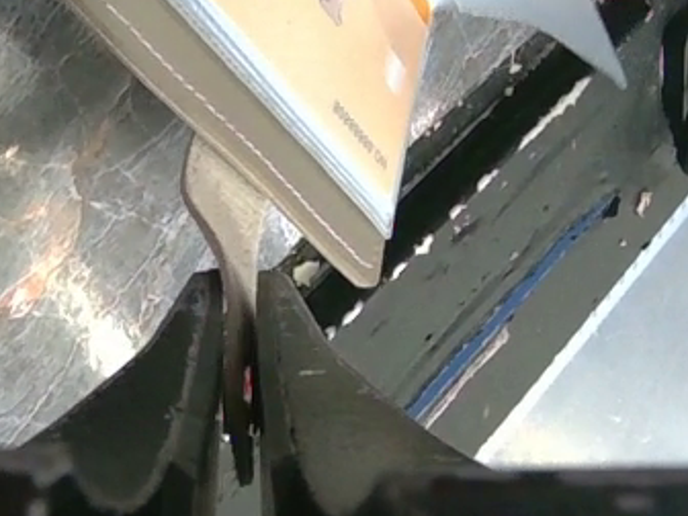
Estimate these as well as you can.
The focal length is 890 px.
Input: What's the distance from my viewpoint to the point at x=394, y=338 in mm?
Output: 283 mm
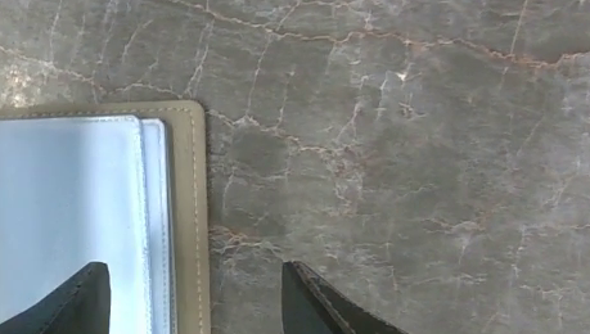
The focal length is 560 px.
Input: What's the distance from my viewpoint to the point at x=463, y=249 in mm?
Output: 206 mm
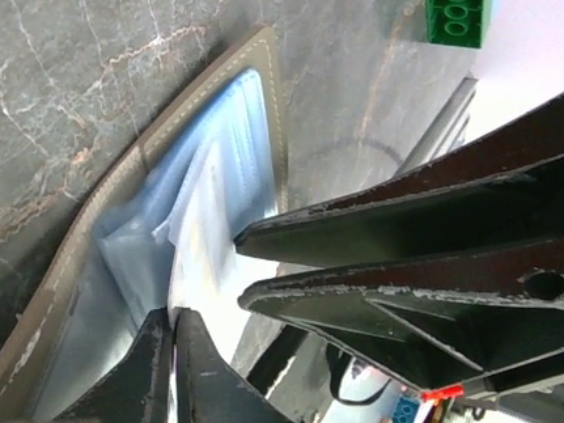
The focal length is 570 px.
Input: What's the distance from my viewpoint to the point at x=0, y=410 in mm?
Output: 109 mm
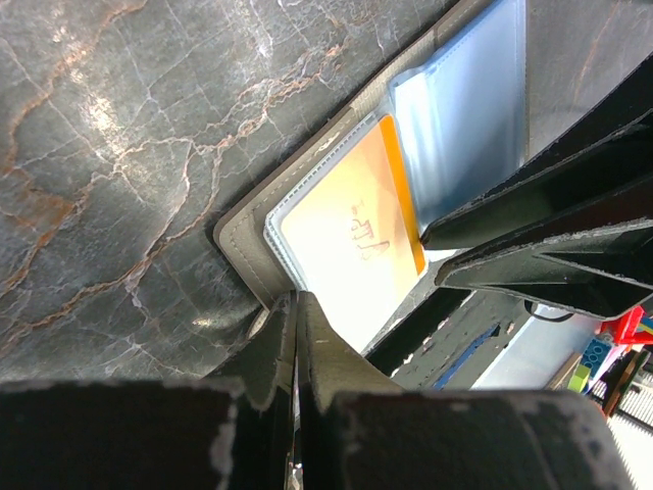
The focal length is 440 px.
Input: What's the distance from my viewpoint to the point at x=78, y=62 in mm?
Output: 83 mm
